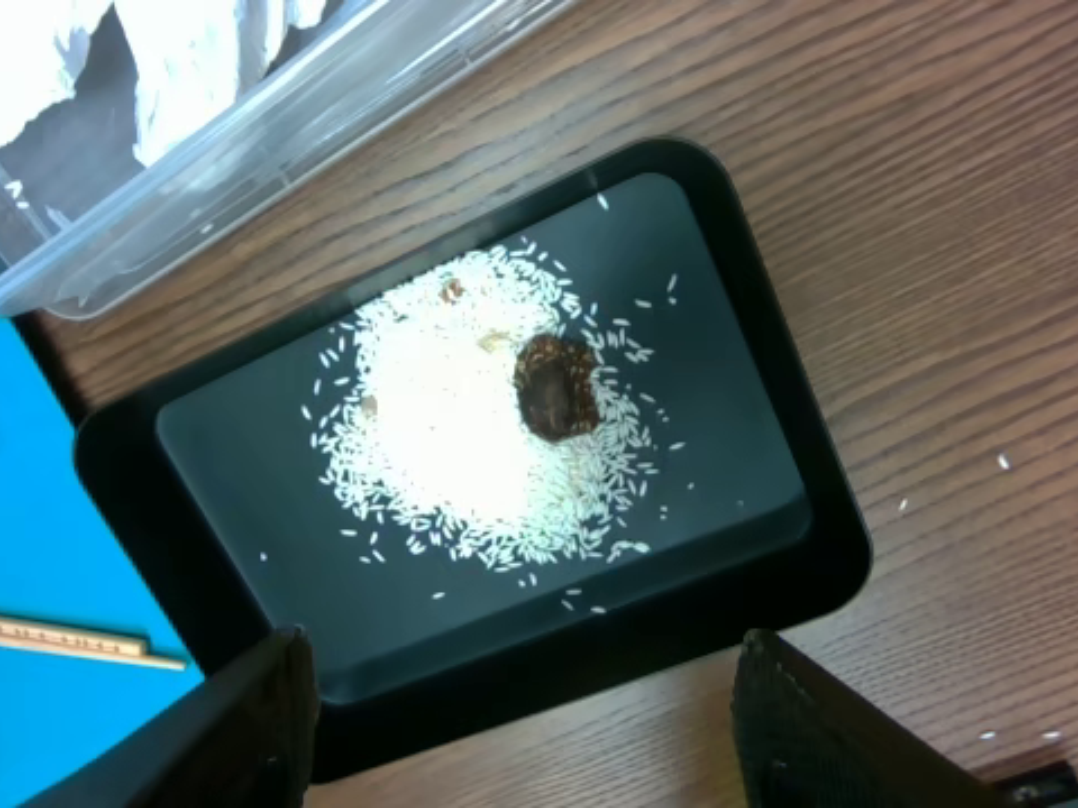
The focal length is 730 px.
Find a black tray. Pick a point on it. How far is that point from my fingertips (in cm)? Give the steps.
Where the fingertips would meet: pixel (519, 668), depth: about 9.5 cm
Black tray: pixel (434, 672), depth: about 34.3 cm
Forward = object depth - fingertip depth = 34.3 - 9.5 = 24.8 cm
Right of the fingertips: about -4.1 cm
Down from the fingertips: about 9.3 cm
Total distance = sqrt(forward^2 + right^2 + down^2) = sqrt(24.8^2 + (-4.1)^2 + 9.3^2) = 26.8 cm
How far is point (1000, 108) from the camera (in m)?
0.261
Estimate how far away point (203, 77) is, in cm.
24.1
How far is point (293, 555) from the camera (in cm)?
33.4
